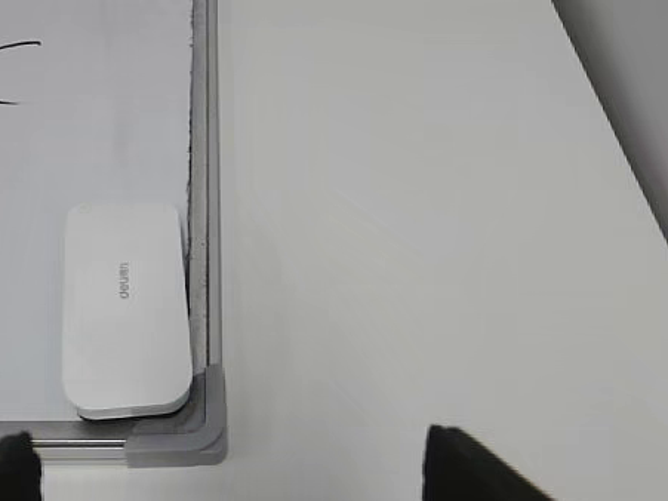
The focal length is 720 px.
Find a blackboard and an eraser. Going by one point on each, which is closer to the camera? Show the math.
Blackboard: pixel (205, 147), depth: about 46.1 cm
Eraser: pixel (125, 309), depth: about 37.7 cm
Compare the depths: 37.7 < 46.1
Answer: eraser
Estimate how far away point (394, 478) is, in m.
0.34
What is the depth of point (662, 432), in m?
0.36
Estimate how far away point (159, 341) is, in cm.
36.7
